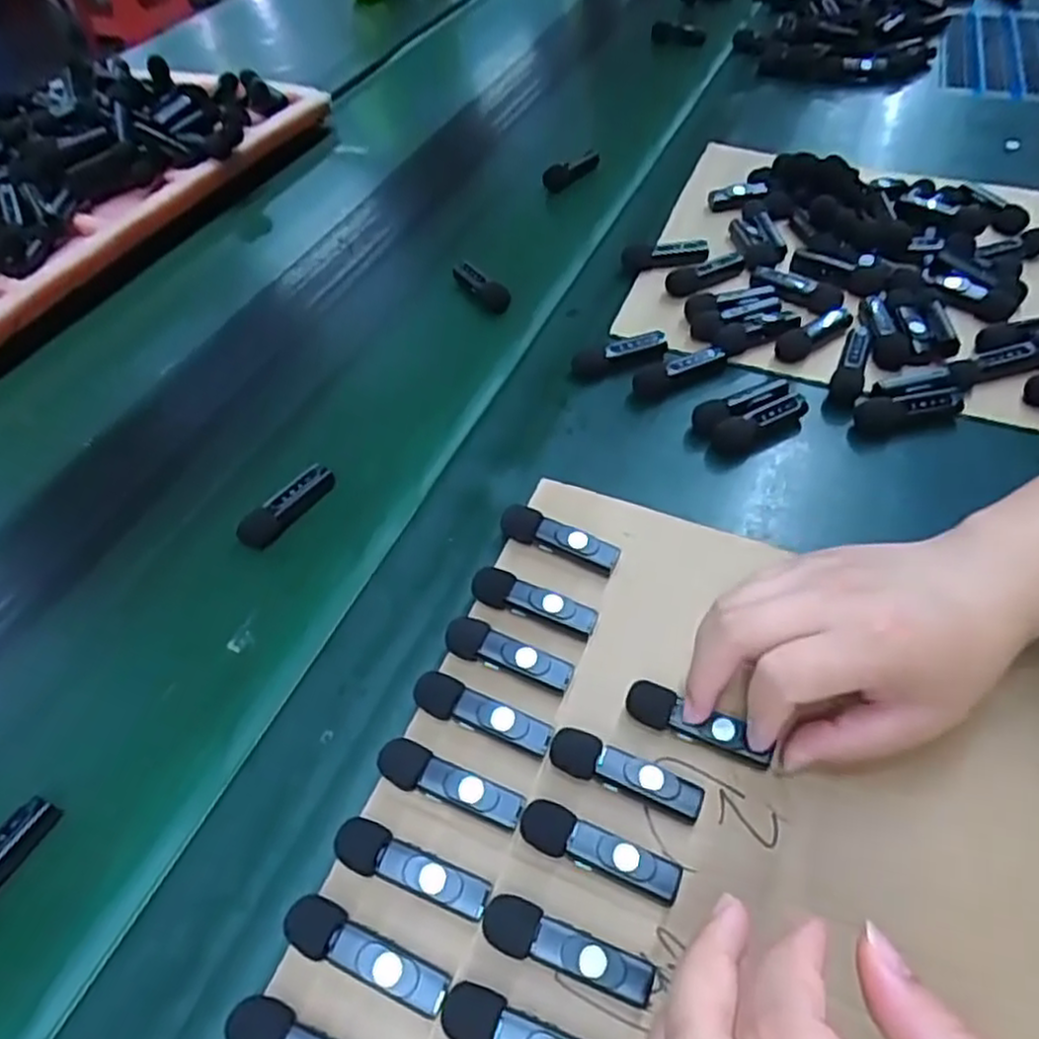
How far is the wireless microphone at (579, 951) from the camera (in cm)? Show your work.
Opposite edges: (483, 913), (652, 991)
Real span across the line of sight ≈ 7.0 cm
Span in pixels = √((652 - 483)² + (991 - 913)²) = 186 px
Focal length ≈ 730 px
Distance from the camera = focal length · real span / span in pixels = 730 · 7.0 / 186 = 27.5 cm
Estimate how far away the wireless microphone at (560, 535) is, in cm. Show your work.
Opposite edges: (501, 516), (617, 560)
Real span across the line of sight ≈ 6.6 cm
Span in pixels = √((617 - 501)² + (560 - 516)²) = 124 px
Distance from the camera = focal length · real span / span in pixels = 730 · 6.6 / 124 = 38.9 cm
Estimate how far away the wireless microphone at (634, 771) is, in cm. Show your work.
Opposite edges: (550, 741), (701, 809)
Real span across the line of sight ≈ 7.1 cm
Span in pixels = √((701 - 550)² + (809 - 741)²) = 166 px
Distance from the camera = focal length · real span / span in pixels = 730 · 7.1 / 166 = 31.2 cm
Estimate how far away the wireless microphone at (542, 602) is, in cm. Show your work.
Opposite edges: (472, 579), (595, 624)
Real span across the line of sight ≈ 6.6 cm
Span in pixels = √((595 - 472)² + (624 - 579)²) = 131 px
Distance from the camera = focal length · real span / span in pixels = 730 · 6.6 / 131 = 36.8 cm
